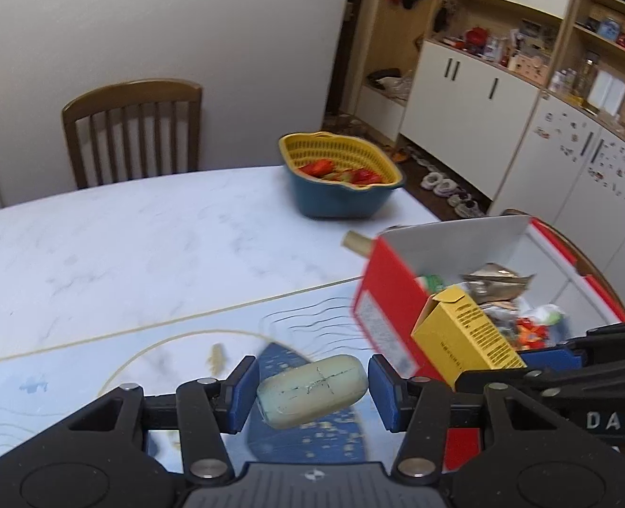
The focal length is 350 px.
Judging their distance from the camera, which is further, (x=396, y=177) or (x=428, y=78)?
(x=428, y=78)

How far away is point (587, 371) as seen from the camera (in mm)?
94

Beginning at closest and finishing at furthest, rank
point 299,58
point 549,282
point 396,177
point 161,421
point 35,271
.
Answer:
point 161,421, point 35,271, point 549,282, point 396,177, point 299,58

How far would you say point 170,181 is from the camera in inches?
21.21

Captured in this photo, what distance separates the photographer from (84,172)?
0.948 meters

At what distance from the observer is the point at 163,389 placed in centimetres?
28.2

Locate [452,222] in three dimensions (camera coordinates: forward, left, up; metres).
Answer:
(0.370, -0.154, 0.036)

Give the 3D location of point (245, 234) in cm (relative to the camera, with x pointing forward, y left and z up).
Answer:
(46.5, 8.9, 2.6)

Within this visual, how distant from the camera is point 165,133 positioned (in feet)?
3.515

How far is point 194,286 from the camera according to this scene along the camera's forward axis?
38.3 centimetres

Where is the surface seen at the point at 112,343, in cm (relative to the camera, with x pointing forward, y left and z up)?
(30.5, 20.0, -8.7)

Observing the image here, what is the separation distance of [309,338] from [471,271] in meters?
0.251

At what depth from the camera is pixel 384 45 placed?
271.4 centimetres

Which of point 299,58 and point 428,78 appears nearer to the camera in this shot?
point 299,58

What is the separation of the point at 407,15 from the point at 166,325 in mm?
3271

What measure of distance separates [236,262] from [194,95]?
0.799 meters

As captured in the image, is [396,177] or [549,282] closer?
[549,282]

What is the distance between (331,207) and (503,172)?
1869mm

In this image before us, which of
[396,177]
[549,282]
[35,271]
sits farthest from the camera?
[396,177]

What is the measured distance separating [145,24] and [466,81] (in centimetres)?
192.8

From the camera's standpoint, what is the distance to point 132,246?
1.356 ft

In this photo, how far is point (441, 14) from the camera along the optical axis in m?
2.033

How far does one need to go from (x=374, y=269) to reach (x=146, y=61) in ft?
3.428
